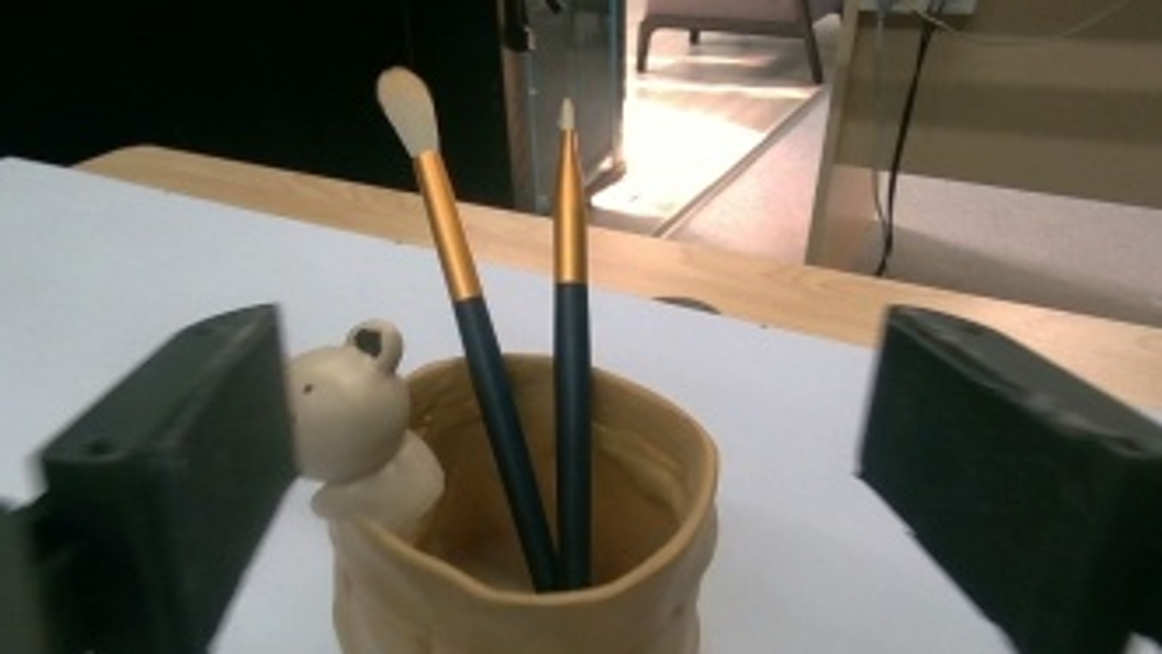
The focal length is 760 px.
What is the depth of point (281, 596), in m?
0.223
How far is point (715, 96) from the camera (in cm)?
296.6
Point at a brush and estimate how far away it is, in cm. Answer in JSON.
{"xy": [407, 106], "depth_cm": 17.4}
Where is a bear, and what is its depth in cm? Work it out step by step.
Pixel: (372, 463)
Edges: (333, 349), (389, 529)
Apparent span = sqrt((389 - 333)^2 + (529 - 349)^2) = 189 px
True span: about 3.4 cm
Depth = focal length * true span / apparent span = 760 * 3.4 / 189 = 13.7 cm
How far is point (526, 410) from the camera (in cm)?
18.2
